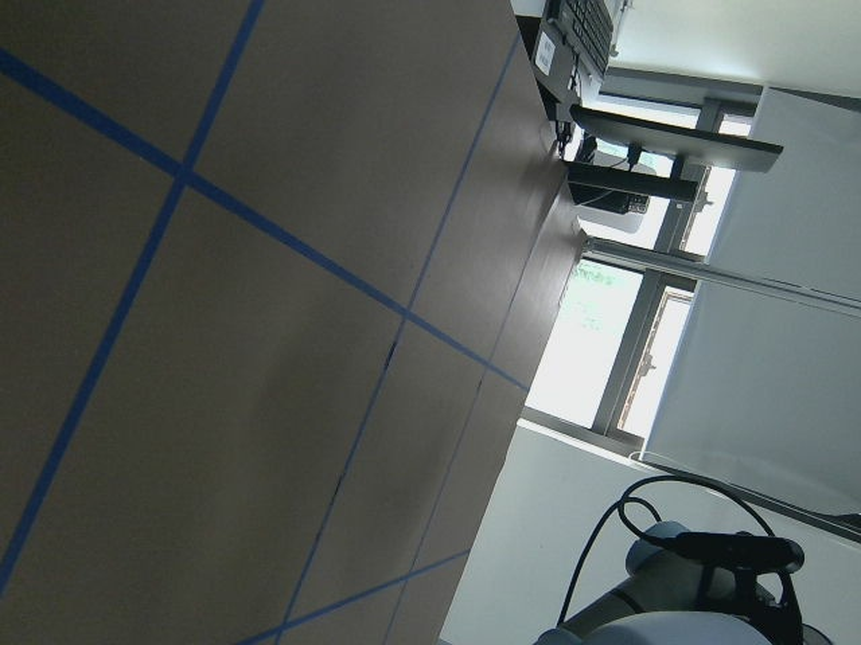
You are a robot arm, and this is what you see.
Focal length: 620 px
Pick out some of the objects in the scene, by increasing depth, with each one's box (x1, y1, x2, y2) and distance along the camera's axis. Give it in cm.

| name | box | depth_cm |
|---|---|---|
| black computer monitor | [570, 105, 783, 172] | 99.1 |
| black computer monitor | [568, 163, 698, 202] | 120.4 |

